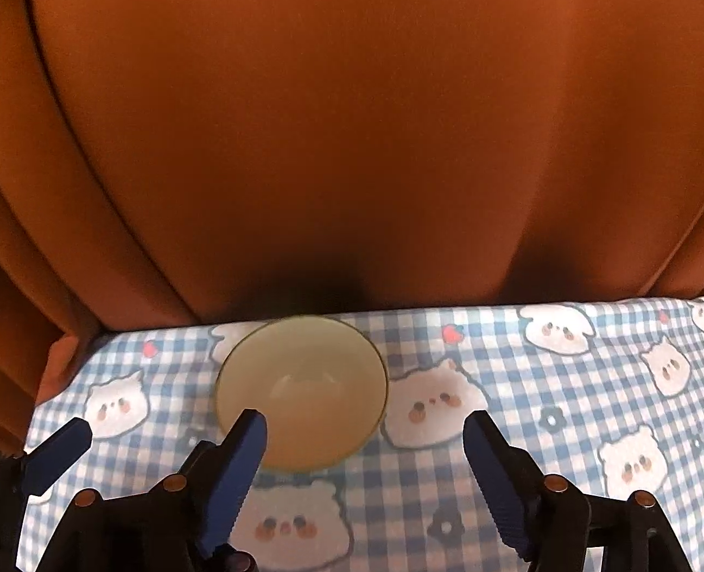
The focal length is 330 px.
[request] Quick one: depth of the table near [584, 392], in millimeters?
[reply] 272mm.
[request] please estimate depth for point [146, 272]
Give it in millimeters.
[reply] 282mm.
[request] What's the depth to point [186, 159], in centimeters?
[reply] 21.1cm.
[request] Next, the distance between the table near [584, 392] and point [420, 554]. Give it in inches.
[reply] 9.0in.
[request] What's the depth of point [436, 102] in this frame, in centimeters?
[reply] 19.4cm.
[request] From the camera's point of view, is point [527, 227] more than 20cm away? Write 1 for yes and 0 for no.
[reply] 1
